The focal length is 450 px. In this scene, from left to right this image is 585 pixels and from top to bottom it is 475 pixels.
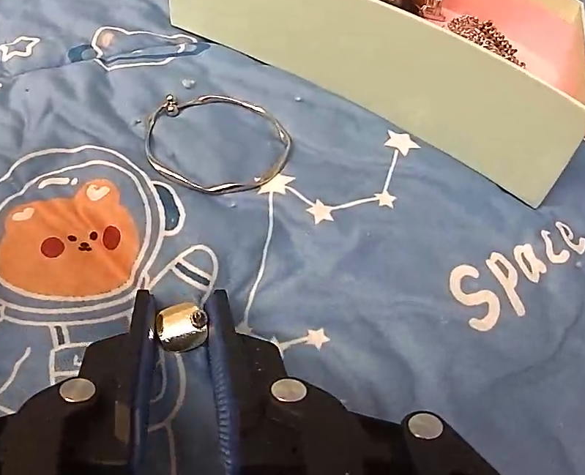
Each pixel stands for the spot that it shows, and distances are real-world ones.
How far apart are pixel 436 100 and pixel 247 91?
77 mm

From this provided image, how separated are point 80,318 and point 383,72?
136 millimetres

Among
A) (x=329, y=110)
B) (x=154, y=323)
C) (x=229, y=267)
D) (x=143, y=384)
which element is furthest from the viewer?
(x=329, y=110)

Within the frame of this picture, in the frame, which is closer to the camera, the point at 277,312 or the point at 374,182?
the point at 277,312

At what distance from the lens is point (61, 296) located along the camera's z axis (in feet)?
0.378

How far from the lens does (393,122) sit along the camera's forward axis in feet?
0.581

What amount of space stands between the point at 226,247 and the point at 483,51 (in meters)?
0.108

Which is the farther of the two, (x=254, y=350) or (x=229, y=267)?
(x=229, y=267)

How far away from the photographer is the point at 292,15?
16.6cm

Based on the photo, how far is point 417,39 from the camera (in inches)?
5.75

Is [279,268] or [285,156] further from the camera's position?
[285,156]

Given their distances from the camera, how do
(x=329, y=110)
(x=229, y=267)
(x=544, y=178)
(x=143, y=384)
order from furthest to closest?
(x=329, y=110) → (x=544, y=178) → (x=229, y=267) → (x=143, y=384)

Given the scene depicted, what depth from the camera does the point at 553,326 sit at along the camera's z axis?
134 millimetres

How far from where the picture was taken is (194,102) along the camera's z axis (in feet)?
0.560

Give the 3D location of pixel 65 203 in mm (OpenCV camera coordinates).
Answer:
(-73, -10, 133)

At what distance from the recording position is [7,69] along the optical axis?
0.166 m

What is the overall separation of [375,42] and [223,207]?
8.4 centimetres

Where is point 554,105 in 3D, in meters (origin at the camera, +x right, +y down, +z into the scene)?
(0.094, -0.041, 0.132)

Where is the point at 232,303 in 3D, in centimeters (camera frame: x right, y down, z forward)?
(-1.6, 1.8, 12.5)

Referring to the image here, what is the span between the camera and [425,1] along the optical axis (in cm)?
23.8

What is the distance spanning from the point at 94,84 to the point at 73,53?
0.030 metres

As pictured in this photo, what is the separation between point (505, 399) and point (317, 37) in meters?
0.147

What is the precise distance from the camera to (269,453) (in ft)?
0.243
